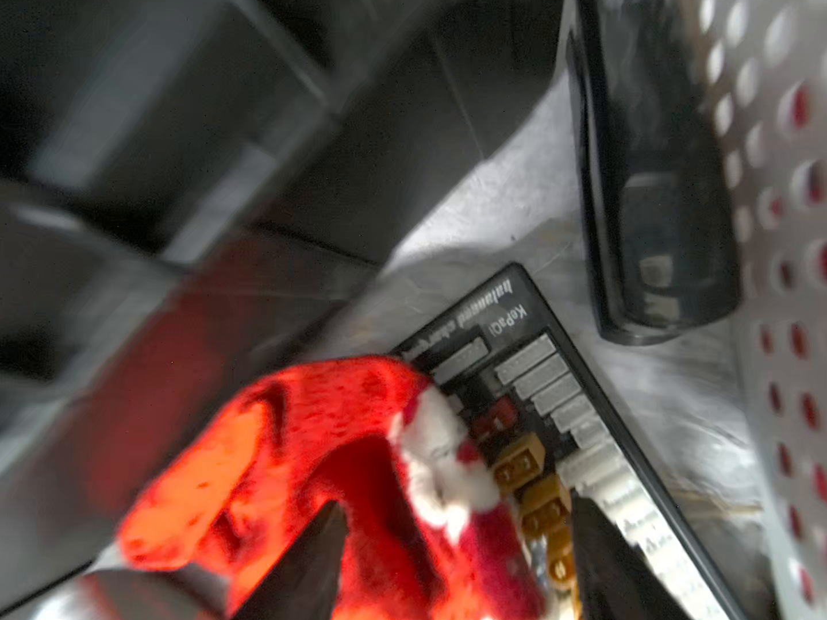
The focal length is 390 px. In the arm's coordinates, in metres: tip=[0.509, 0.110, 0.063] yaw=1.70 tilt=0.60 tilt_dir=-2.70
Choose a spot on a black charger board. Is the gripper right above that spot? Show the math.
Black charger board: pixel (553, 371)
Going straight down, the gripper lands at: (465, 522)
Offset right in the picture ≈ 0.023 m
Offset up in the picture ≈ 0.034 m
Picture right, in the arm's axes = (cos(yaw), sin(yaw)) = (cos(1.70), sin(1.70)) = (-0.129, 0.992)
Picture up, in the arm's axes = (-sin(yaw), cos(yaw)) = (-0.992, -0.129)
Move = offset right * picture right + offset up * picture up = 0.023 * (-0.129, 0.992) + 0.034 * (-0.992, -0.129) = (-0.037, 0.018) m
Goal = tip + move = (0.509, 0.110) + (-0.037, 0.018) = (0.472, 0.128) m
Distance to move = sqrt((-0.037)^2 + 0.018^2) = 0.041 m
Lined up (within 0.02 m)? 0.041 >= 0.02, so no
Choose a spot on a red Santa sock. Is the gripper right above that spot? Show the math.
Red Santa sock: pixel (309, 443)
Going straight down, the gripper lands at: (465, 522)
Offset right in the picture ≈ -0.047 m
Offset up in the picture ≈ 0.015 m
Picture right, in the arm's axes = (cos(yaw), sin(yaw)) = (cos(1.70), sin(1.70)) = (-0.129, 0.992)
Picture up, in the arm's axes = (-sin(yaw), cos(yaw)) = (-0.992, -0.129)
Move = offset right * picture right + offset up * picture up = -0.047 * (-0.129, 0.992) + 0.015 * (-0.992, -0.129) = (-0.009, -0.049) m
Goal = tip + move = (0.509, 0.110) + (-0.009, -0.049) = (0.500, 0.061) m
Distance to move = sqrt((-0.009)^2 + (-0.049)^2) = 0.050 m
Lined up (within 0.02 m)? 0.050 >= 0.02, so no
